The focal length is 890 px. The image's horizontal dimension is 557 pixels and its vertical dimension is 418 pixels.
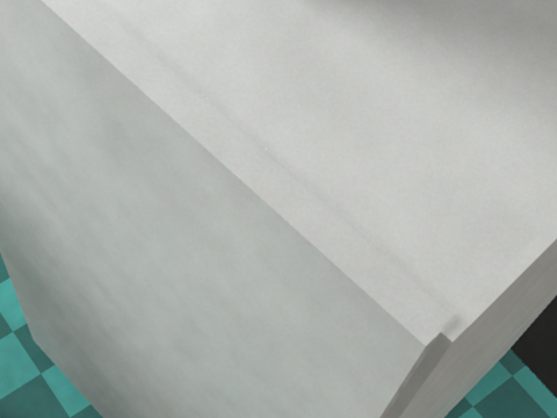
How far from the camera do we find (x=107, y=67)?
24.3cm

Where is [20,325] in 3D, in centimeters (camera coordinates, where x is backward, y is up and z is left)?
(-66.5, -8.9, 19.6)

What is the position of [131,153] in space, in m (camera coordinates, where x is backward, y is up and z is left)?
(-0.269, 0.017, 0.045)

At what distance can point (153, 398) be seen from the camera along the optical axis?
463mm

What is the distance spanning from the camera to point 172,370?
397 mm

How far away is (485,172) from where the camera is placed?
0.23 metres

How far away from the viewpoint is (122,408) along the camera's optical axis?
55.1cm

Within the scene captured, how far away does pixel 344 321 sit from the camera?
0.755ft

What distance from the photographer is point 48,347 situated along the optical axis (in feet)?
2.06

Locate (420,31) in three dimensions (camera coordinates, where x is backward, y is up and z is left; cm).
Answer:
(-25.5, 4.9, -3.9)

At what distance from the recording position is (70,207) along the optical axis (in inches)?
14.05

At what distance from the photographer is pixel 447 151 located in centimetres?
23.5
